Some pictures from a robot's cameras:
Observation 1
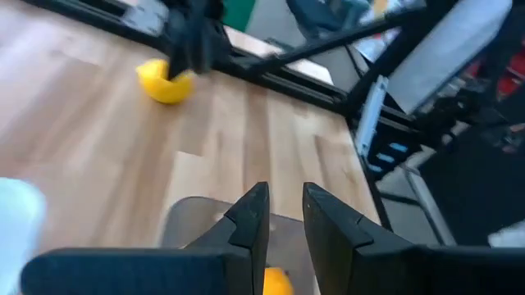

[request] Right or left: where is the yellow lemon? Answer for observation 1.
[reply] left
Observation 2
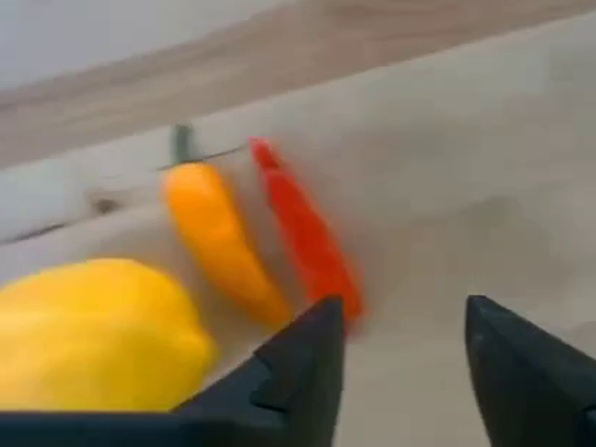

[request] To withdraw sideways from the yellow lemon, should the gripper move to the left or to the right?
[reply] right
